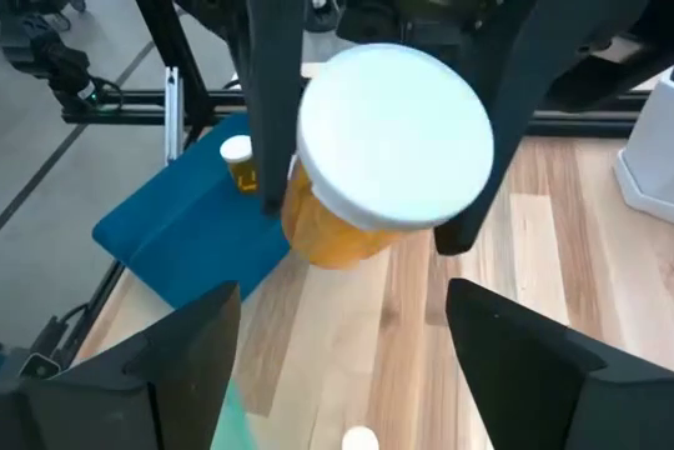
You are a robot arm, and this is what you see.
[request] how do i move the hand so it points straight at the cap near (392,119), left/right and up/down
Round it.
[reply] Move the gripper 1 centimeter right and 5 centimeters up.
